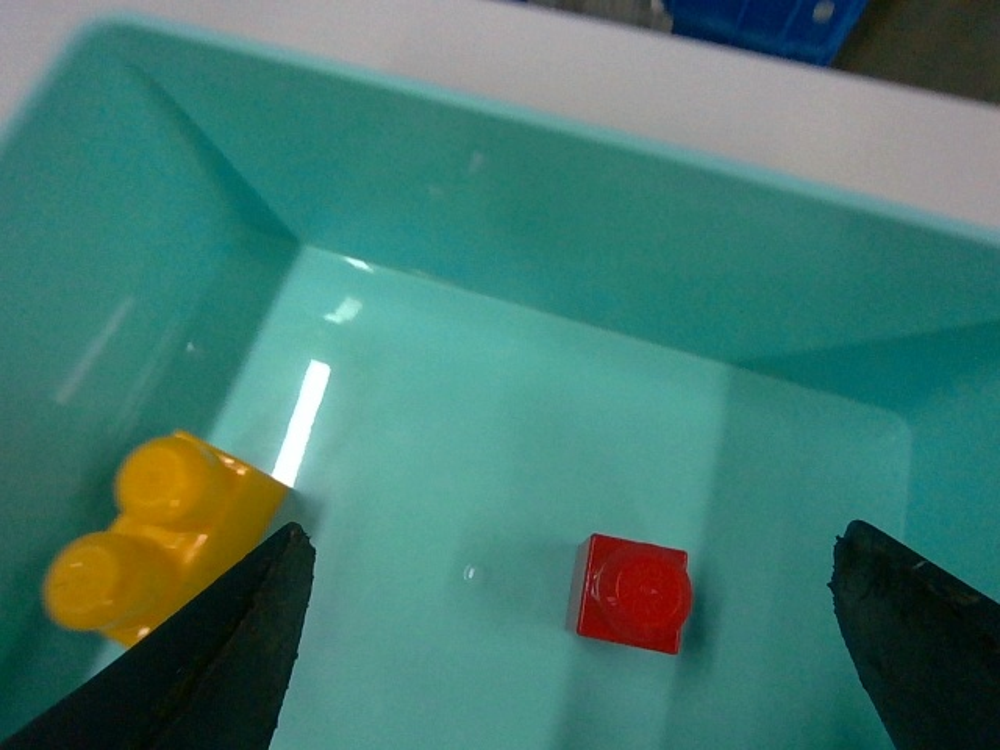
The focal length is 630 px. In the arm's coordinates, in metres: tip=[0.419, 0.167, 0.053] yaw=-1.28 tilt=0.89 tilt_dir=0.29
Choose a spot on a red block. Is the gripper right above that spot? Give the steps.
Red block: pixel (635, 592)
Going straight down, the gripper lands at: (533, 586)
Offset right in the image ≈ 0.027 m
Offset up in the image ≈ -0.005 m
Image right, in the arm's axes = (cos(yaw), sin(yaw)) = (cos(-1.28), sin(-1.28)) = (0.287, -0.958)
Image up, in the arm's axes = (-sin(yaw), cos(yaw)) = (0.958, 0.287)
Move = offset right · image right + offset up · image up = 0.027 · (0.287, -0.958) + (-0.005) · (0.958, 0.287) = (0.003, -0.027) m
Goal = tip + move = (0.419, 0.167) + (0.003, -0.027) = (0.422, 0.140) m
Distance to move = √(0.003² + (-0.027)²) = 0.027 m
Lined up (within 0.02 m)? 0.027 ≥ 0.02, so no
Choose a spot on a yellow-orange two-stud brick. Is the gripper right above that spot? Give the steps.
Yellow-orange two-stud brick: pixel (147, 530)
Going straight down, the gripper lands at: (533, 586)
Offset right in the image ≈ -0.118 m
Offset up in the image ≈ 0.011 m
Image right, in the arm's axes = (cos(yaw), sin(yaw)) = (cos(-1.28), sin(-1.28)) = (0.287, -0.958)
Image up, in the arm's axes = (-sin(yaw), cos(yaw)) = (0.958, 0.287)
Move = offset right · image right + offset up · image up = -0.118 · (0.287, -0.958) + 0.011 · (0.958, 0.287) = (-0.023, 0.116) m
Goal = tip + move = (0.419, 0.167) + (-0.023, 0.116) = (0.396, 0.283) m
Distance to move = √((-0.023)² + 0.116²) = 0.118 m
Lined up (within 0.02 m)? 0.118 ≥ 0.02, so no
